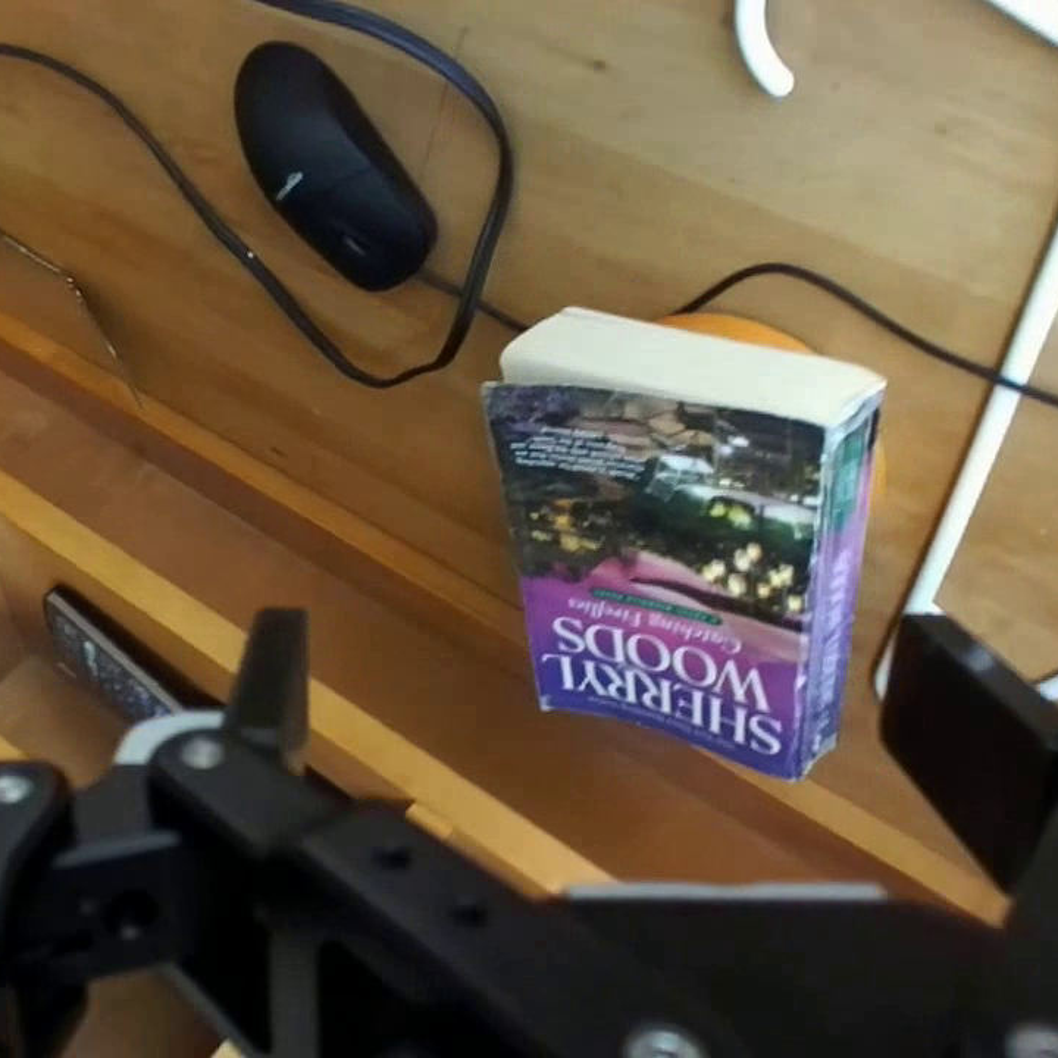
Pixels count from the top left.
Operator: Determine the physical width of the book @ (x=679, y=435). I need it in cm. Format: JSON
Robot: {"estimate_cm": 11.3}
